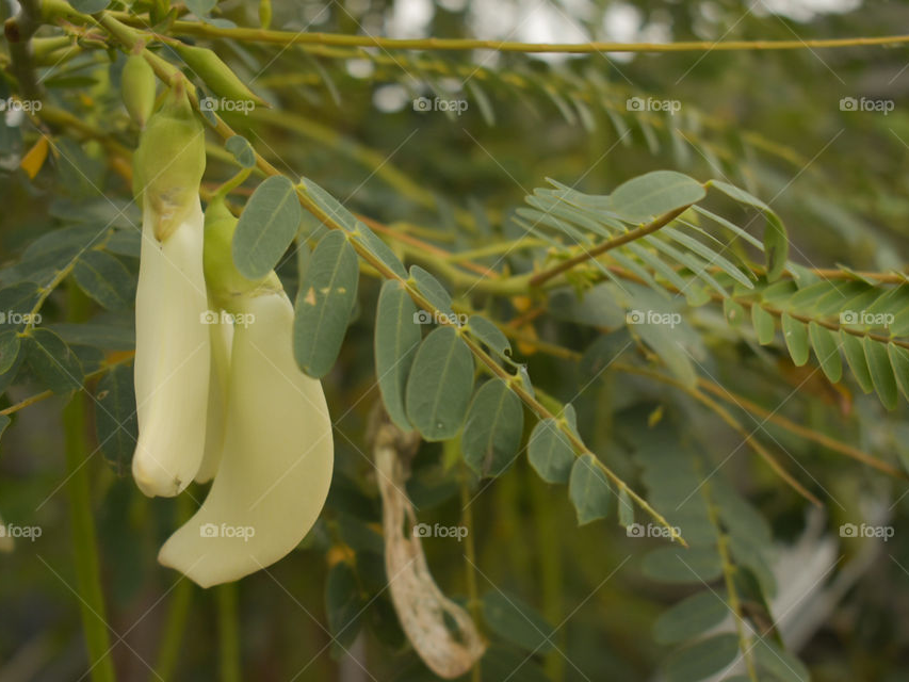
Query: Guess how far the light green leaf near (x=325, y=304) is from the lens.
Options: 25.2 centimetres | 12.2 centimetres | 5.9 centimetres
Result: 25.2 centimetres
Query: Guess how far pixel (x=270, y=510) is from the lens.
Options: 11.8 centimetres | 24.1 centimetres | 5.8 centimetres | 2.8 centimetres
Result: 24.1 centimetres
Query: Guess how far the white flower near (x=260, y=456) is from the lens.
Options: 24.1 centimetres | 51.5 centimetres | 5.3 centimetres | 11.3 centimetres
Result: 24.1 centimetres
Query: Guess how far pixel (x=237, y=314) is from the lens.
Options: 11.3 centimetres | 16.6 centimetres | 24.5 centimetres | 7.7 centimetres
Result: 24.5 centimetres
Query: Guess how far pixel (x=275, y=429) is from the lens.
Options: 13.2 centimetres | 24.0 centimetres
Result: 24.0 centimetres
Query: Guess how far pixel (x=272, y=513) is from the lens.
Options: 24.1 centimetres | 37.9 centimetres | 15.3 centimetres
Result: 24.1 centimetres
